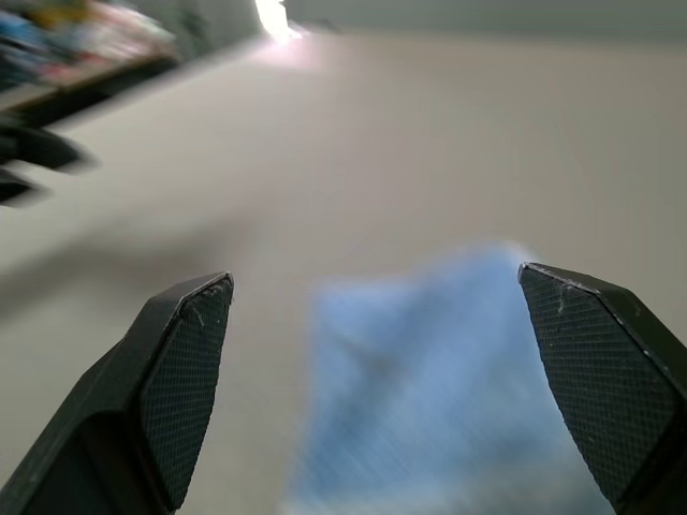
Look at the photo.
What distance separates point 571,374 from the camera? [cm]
8.1cm or so.
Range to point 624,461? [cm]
Point 624,461 sits about 6.7cm away.
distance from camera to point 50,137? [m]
Approximately 0.290m.
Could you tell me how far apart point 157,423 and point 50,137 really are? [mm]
They're about 304mm apart.
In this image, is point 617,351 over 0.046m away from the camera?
Yes.
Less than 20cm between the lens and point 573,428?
Yes.
